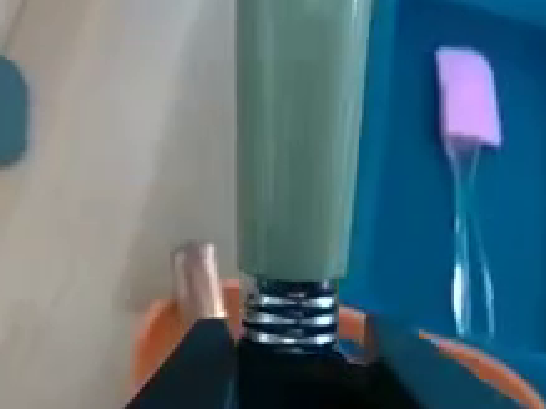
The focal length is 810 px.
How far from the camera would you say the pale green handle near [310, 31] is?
about 3.3 in
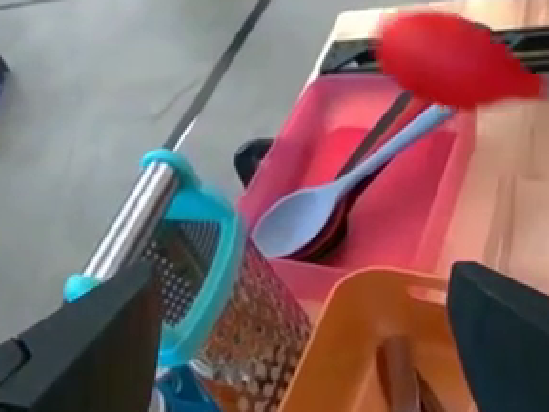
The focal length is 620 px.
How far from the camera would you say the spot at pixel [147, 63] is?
about 111.8 in
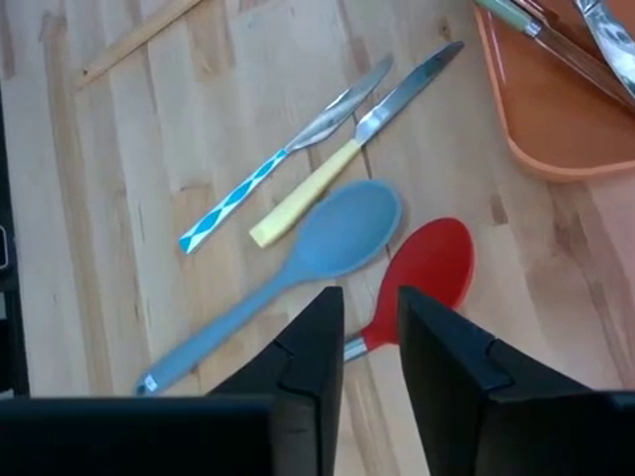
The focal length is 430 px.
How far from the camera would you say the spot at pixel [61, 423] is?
about 1.4 in
